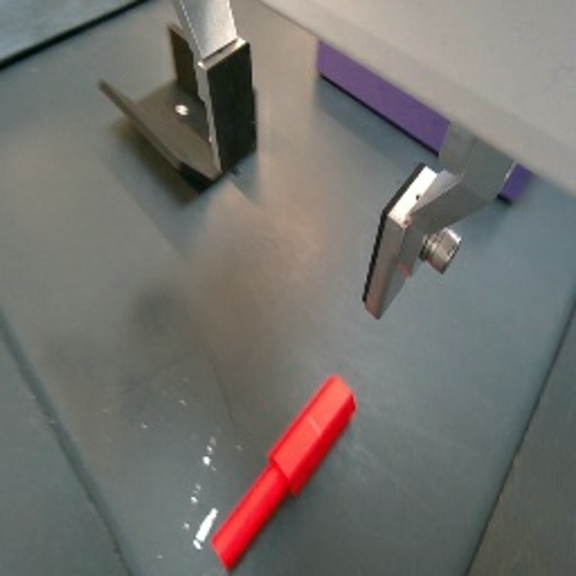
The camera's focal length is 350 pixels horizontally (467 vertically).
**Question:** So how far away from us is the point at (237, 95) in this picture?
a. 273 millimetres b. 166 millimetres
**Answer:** b

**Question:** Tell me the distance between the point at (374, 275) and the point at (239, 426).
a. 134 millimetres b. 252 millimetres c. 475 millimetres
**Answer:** a

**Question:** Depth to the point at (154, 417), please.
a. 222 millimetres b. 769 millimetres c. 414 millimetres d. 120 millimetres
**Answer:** a

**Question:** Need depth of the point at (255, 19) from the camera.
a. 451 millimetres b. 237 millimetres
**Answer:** a

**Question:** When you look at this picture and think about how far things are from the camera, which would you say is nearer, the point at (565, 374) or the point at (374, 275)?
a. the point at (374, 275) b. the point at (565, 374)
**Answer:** a

